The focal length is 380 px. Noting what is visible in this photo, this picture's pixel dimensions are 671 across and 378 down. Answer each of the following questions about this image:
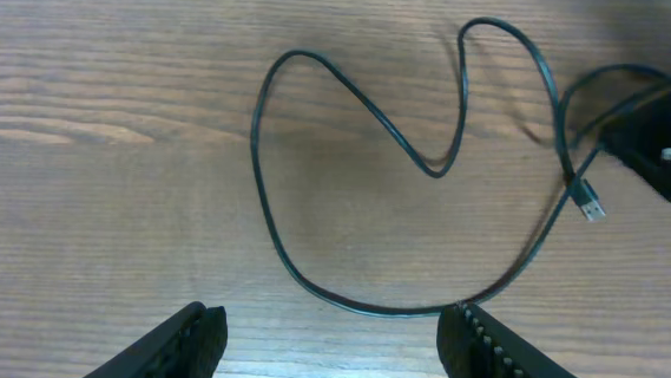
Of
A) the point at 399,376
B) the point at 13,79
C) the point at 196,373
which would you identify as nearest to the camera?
the point at 196,373

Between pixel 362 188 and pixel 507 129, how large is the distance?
0.419ft

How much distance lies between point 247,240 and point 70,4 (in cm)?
25.0

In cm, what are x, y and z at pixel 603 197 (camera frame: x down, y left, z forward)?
(0.7, -20.9, 29.7)

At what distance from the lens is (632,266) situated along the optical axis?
28.6 cm

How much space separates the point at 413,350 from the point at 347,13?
27.1cm

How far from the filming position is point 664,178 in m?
0.207

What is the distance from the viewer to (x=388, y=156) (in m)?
0.297

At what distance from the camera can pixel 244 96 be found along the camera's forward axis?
0.303 meters

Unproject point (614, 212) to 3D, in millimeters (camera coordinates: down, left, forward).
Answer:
(18, -217, 295)

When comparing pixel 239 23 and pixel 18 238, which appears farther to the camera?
pixel 239 23

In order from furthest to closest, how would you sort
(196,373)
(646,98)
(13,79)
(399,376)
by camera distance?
1. (646,98)
2. (13,79)
3. (399,376)
4. (196,373)

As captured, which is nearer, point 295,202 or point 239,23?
point 295,202

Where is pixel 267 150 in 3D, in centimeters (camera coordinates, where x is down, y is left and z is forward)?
(-2.9, 5.2, 29.3)

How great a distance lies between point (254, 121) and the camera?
0.974ft

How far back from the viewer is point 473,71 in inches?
12.48

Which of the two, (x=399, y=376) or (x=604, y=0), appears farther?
(x=604, y=0)

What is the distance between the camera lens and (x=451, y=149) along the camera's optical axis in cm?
30.0

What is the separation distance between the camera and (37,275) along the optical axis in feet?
0.869

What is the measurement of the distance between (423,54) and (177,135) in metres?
0.208

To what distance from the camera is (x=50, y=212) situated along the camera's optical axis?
275 millimetres

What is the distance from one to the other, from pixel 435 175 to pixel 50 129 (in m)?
0.297

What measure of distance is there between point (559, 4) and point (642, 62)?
85 mm
